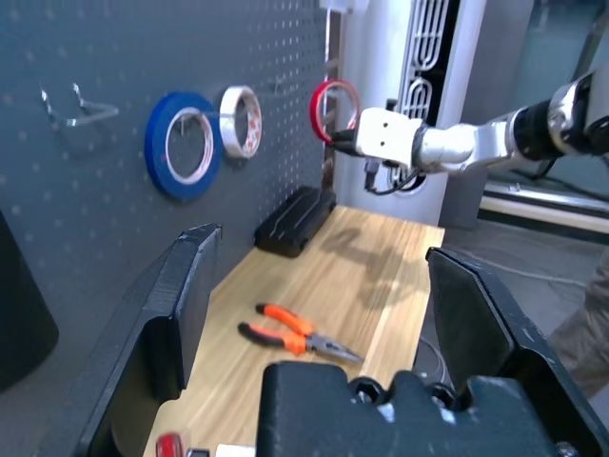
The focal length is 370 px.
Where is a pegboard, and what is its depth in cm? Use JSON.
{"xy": [89, 219], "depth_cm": 32.1}
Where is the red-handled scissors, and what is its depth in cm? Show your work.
Pixel: (301, 340)
Edges: (297, 354), (307, 321)
Apparent span = sqrt((307 - 297)**2 + (354 - 321)**2) = 34 px
Physical span ~ 4.5 cm
Distance = focal length * physical span / apparent span = 370 * 4.5 / 34 = 49.0 cm
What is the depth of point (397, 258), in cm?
58.5
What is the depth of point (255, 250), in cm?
62.1
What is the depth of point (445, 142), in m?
0.464
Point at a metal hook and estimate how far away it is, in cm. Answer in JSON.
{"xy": [107, 109], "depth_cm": 32.1}
